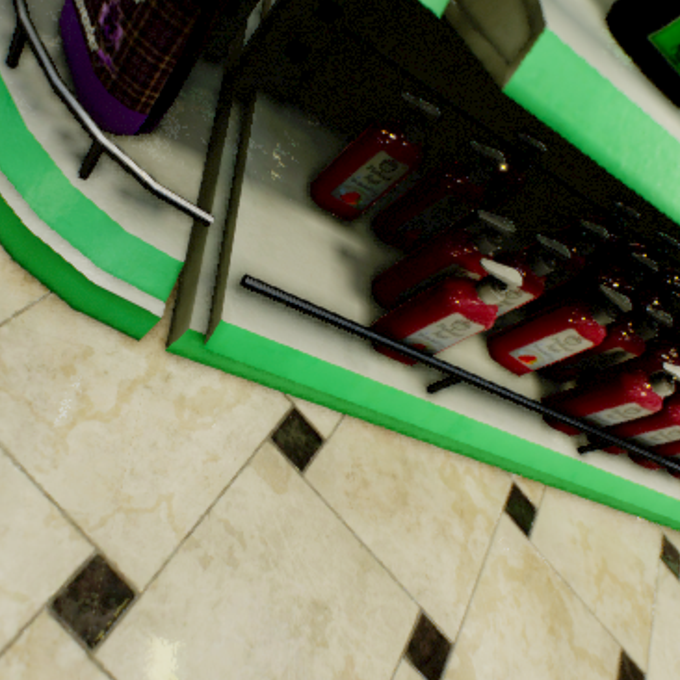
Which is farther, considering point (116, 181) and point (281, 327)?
point (281, 327)

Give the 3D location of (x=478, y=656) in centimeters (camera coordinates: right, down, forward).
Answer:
(25, 60, 119)

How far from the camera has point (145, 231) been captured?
89 cm

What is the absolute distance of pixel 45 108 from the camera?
33.7 inches

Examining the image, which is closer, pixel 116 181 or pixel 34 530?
pixel 34 530

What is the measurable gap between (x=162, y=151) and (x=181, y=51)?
0.75 feet

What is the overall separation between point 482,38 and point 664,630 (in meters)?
1.60

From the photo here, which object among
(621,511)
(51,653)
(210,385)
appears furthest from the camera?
(621,511)

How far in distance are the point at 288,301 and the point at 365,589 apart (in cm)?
55

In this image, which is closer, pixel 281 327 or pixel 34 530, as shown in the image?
pixel 34 530

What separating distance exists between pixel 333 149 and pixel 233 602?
0.91 m

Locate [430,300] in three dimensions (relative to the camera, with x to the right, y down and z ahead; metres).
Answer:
(0.15, -0.07, 1.01)

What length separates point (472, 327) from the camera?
3.37 ft

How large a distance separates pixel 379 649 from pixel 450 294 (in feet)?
2.03

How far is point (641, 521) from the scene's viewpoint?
1758 mm

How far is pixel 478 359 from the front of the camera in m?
1.31

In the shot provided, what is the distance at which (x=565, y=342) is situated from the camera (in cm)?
125

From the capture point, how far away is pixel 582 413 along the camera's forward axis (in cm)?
131

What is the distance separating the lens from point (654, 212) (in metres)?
1.55

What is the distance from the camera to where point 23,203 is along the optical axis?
831 millimetres

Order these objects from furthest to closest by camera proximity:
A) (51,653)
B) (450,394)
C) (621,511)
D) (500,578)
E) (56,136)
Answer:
(621,511), (500,578), (450,394), (56,136), (51,653)

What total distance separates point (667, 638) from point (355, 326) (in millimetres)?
1270

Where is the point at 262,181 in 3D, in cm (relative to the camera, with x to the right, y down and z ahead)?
(-15, -30, 110)
